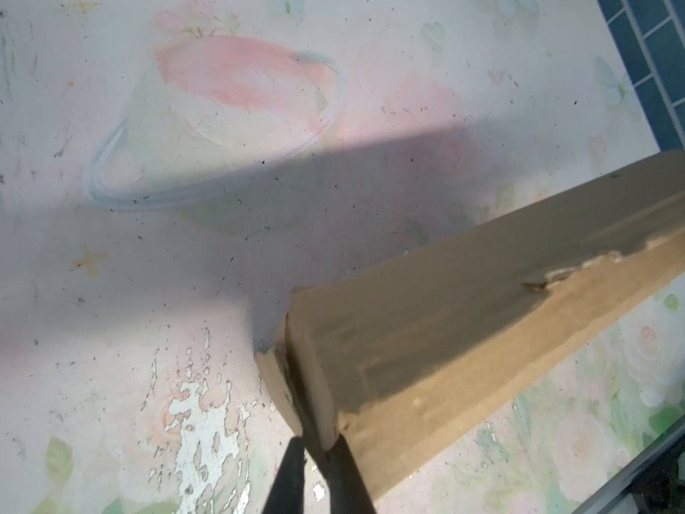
Tell me if the spot at <91, 342> is beyond 4 inches from the camera.
A) Yes
B) No
Answer: A
Which is the far one, the spot at <421, 65> or the spot at <278, 114>?
A) the spot at <278, 114>
B) the spot at <421, 65>
Answer: B
For my depth test, please say which of the spot at <592, 106> and the spot at <407, 222> is the farther object.
A) the spot at <592, 106>
B) the spot at <407, 222>
Answer: A
How far does the camera sit from the spot at <463, 457>?
A) 24.3 inches
B) 11.4 inches
C) 51.7 inches
Answer: B
What depth would a depth sensor at the camera report for the spot at <311, 114>?
A) 19.2 inches
B) 8.2 inches
C) 12.5 inches
D) 29.4 inches
Answer: C
If you stretched a string from the spot at <463, 457> straight to the spot at <311, 114>, how long would it be?
A) 29.6 inches
B) 14.5 inches
C) 7.1 inches
D) 3.5 inches
Answer: B
